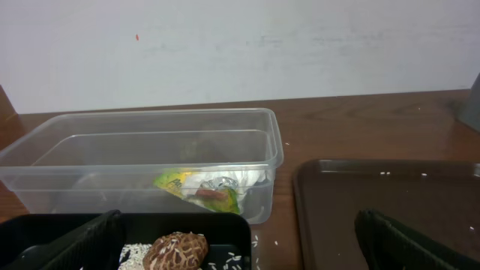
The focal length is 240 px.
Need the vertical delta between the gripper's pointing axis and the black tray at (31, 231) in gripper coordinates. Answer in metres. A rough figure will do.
Shift 0.14 meters down to line up.
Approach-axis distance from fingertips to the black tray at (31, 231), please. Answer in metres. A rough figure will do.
Roughly 0.12 meters.
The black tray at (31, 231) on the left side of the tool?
Yes
